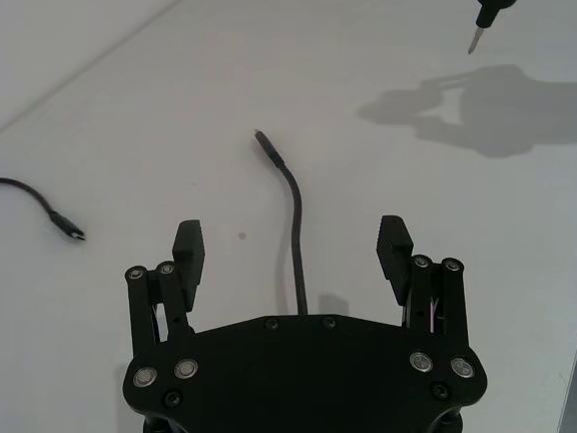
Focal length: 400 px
What depth does the camera see point (277, 337) at? 0.117 m
Point (311, 258) and point (28, 60): which is further from the camera? point (28, 60)
how much farther is point (52, 58) compared to point (375, 170) 0.143 m
Which one's further back, point (155, 120) or point (315, 163)? point (155, 120)
Give me the direct distance from point (277, 337) to point (155, 120). 0.301 m
